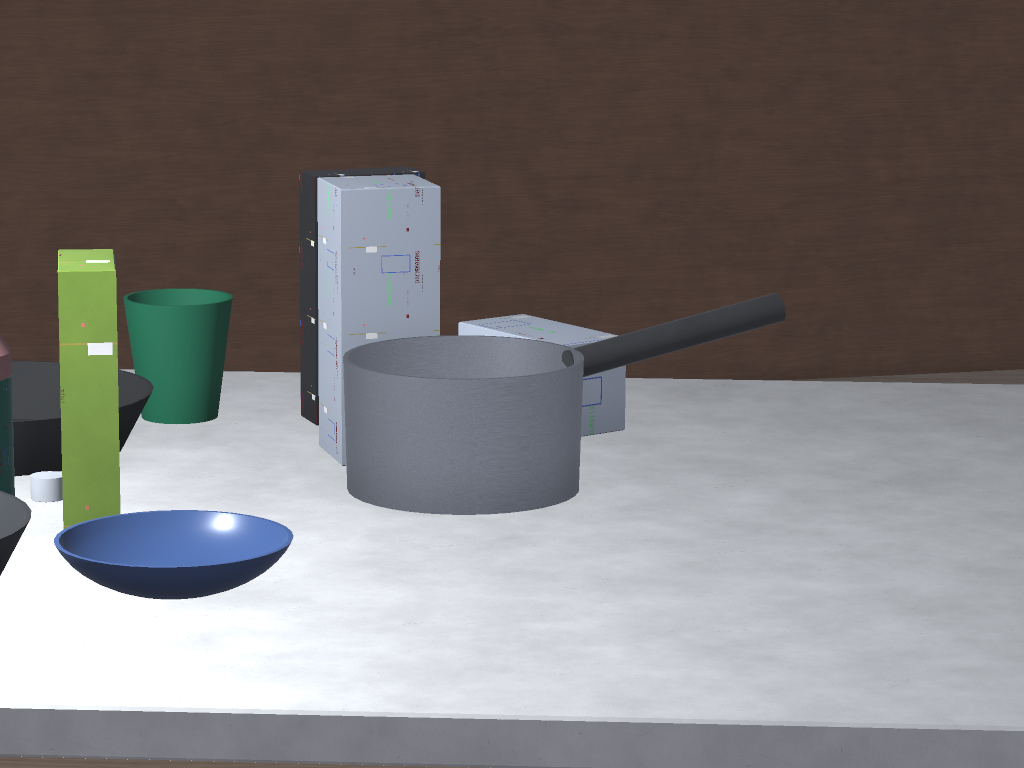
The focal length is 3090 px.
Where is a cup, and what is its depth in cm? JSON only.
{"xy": [179, 350], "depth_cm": 238.7}
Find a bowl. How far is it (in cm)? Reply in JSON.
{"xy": [173, 548], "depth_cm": 197.5}
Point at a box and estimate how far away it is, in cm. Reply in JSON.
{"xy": [88, 384], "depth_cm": 200.6}
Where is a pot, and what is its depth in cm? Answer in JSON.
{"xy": [493, 419], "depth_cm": 210.4}
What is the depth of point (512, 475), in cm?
211.7
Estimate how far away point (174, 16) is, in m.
5.60
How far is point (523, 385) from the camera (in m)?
2.11
